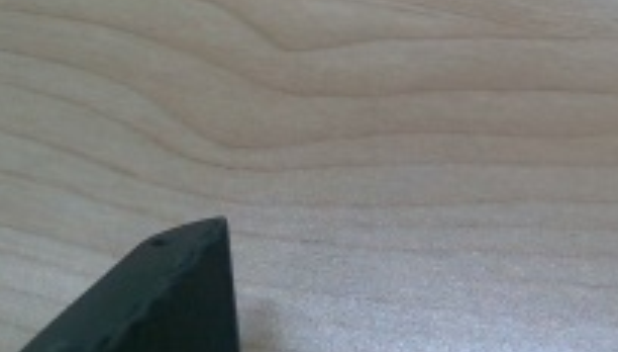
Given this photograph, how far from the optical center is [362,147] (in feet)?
0.41

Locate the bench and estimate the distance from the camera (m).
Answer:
(477,83), 0.127 m

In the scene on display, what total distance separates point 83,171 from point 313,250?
4.6 centimetres

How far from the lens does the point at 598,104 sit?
12.0 centimetres

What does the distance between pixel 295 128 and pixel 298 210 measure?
1.8 centimetres

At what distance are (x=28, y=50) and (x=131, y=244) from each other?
55mm

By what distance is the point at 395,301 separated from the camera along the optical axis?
10.6cm

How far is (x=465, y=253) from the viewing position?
4.28 inches

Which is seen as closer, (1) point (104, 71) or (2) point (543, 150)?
(2) point (543, 150)

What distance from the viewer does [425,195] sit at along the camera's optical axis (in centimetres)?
11.6

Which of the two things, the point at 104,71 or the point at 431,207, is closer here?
the point at 431,207

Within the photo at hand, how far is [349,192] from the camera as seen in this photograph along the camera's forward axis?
11.9 centimetres

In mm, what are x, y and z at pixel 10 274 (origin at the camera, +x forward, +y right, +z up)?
(121, -49, -17)

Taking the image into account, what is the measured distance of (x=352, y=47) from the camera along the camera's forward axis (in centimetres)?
13.7

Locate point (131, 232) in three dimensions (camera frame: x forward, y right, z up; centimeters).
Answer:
(12.2, -3.0, -1.0)

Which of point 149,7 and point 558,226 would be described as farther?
point 149,7

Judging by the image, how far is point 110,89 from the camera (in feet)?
0.46

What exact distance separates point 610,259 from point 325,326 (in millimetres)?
49
